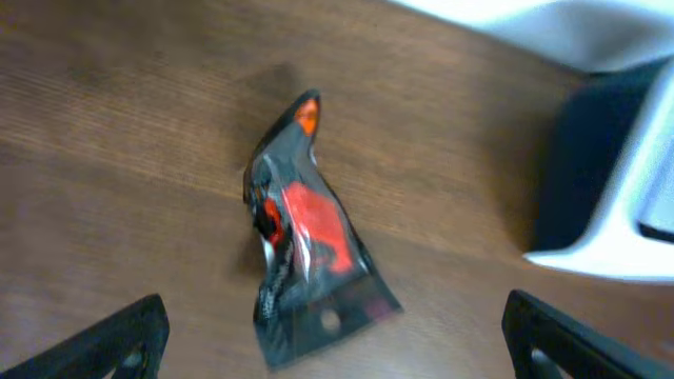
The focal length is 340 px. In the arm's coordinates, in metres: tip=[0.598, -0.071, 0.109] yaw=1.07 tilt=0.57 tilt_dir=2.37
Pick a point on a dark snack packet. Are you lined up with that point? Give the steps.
Dark snack packet: at (323, 296)
Going straight down, the gripper lands at: (308, 269)
Offset right in the picture ≈ 0.009 m
Offset up in the picture ≈ -0.017 m
Picture right, in the arm's axes = (cos(yaw), sin(yaw)) = (cos(1.07), sin(1.07)) = (0.480, 0.877)
Picture up, in the arm's axes = (-sin(yaw), cos(yaw)) = (-0.877, 0.480)
Move = offset right × picture right + offset up × picture up = 0.009 × (0.480, 0.877) + (-0.017) × (-0.877, 0.480) = (0.019, 0.000) m
Target = tip + move = (0.598, -0.071) + (0.019, 0.000) = (0.617, -0.071) m
Distance to move = √(0.019² + 0.000²) = 0.019 m
Lined up (within 0.02 m)? 0.019 < 0.02, so yes
